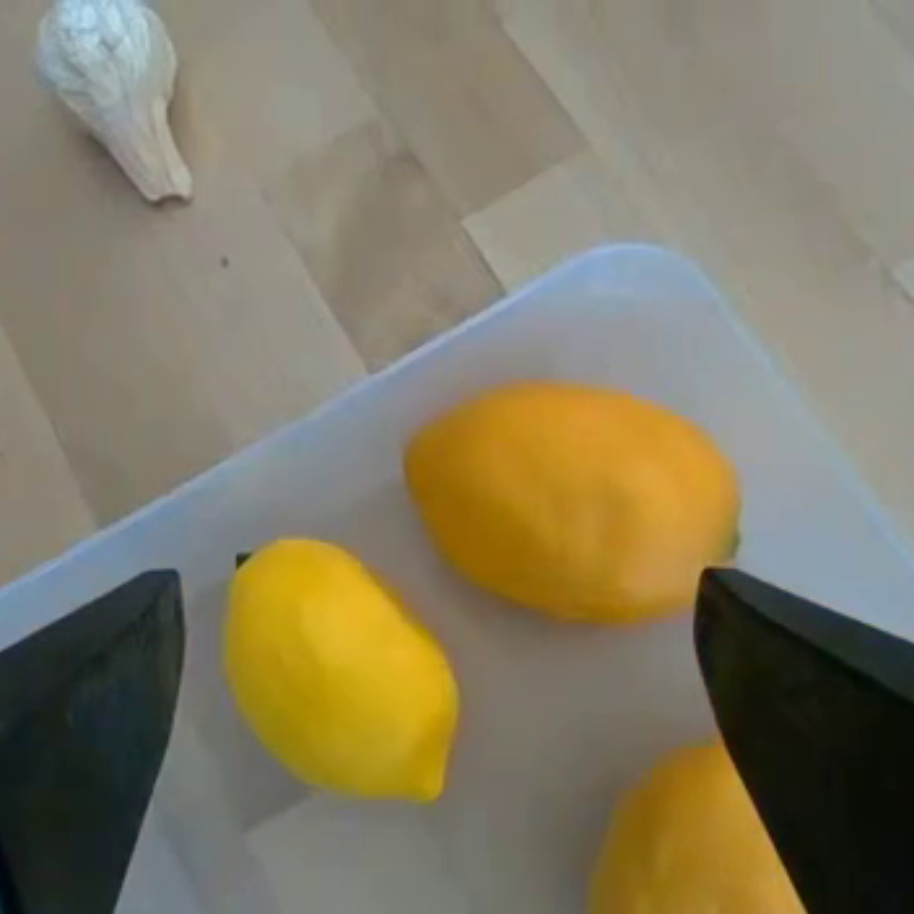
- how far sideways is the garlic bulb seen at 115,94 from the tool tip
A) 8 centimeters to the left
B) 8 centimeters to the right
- A
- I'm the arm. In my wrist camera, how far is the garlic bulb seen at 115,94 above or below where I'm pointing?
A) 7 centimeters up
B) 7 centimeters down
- A
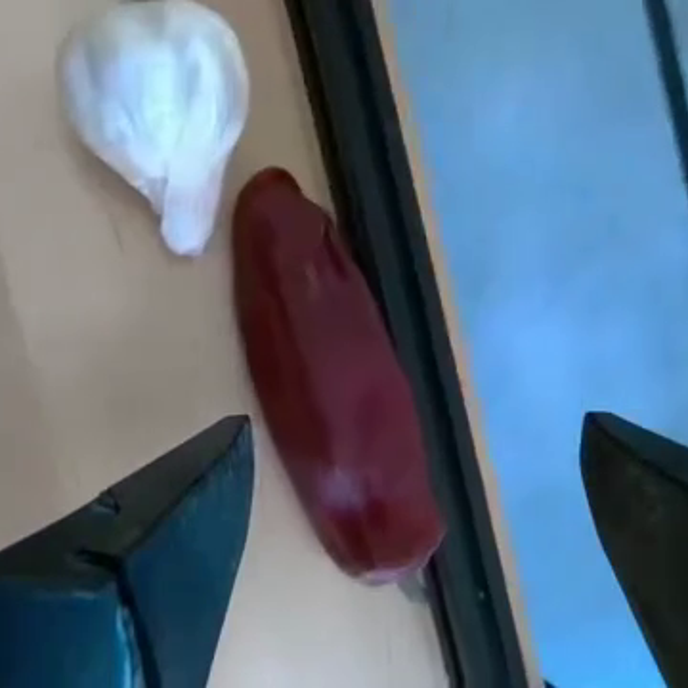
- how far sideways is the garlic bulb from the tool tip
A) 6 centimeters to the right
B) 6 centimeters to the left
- B
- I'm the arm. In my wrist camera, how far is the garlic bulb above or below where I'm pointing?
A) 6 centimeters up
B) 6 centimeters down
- A
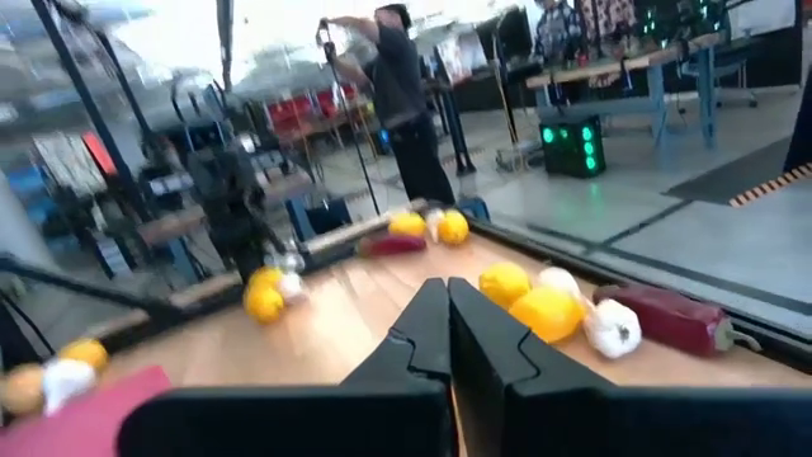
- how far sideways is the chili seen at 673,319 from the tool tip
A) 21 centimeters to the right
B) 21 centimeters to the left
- A
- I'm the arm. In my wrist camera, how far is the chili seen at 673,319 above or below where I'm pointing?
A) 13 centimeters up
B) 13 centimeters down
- B
